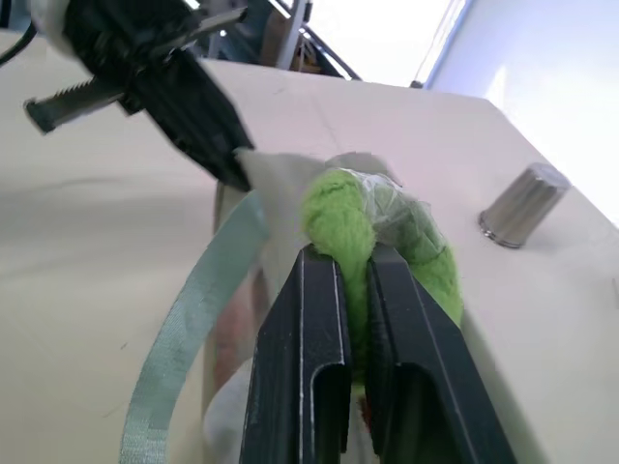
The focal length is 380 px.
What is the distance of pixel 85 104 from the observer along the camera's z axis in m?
0.172

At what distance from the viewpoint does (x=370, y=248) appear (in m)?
0.081

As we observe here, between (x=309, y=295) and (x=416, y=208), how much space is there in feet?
0.172

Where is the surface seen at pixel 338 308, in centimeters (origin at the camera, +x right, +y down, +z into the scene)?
(0.6, 1.3, 6.5)

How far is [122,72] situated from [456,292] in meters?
0.162

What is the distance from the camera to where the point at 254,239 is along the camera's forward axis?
0.480 feet

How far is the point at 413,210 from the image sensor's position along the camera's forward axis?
10.5cm

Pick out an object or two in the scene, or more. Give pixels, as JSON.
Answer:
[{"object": "green plush keychain", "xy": [376, 237]}]

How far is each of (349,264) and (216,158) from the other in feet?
0.378

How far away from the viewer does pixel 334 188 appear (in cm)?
9.0

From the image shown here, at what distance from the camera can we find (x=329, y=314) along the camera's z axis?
6.3 centimetres

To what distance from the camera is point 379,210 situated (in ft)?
0.324

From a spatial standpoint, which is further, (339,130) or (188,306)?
(339,130)

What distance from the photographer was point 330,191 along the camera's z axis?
90mm

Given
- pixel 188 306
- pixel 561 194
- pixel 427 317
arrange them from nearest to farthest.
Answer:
pixel 427 317
pixel 188 306
pixel 561 194

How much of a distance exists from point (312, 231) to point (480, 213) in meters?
0.466

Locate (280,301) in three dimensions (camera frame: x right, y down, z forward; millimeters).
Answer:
(-4, 12, 68)

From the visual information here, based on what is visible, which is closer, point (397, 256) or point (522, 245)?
point (397, 256)
